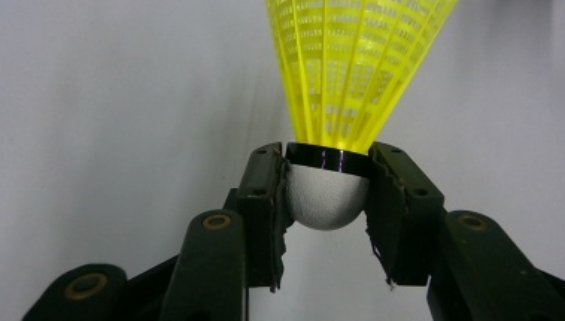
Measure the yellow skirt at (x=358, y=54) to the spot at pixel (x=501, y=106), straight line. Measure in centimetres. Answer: 16.5 cm
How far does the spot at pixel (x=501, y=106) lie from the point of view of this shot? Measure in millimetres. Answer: 192 mm
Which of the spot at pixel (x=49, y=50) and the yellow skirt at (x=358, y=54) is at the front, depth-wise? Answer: The yellow skirt at (x=358, y=54)
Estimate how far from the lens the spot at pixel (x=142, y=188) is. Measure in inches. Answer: 6.5 in
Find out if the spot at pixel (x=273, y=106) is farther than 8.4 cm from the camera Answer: Yes
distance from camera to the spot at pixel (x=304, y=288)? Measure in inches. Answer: 6.5 in
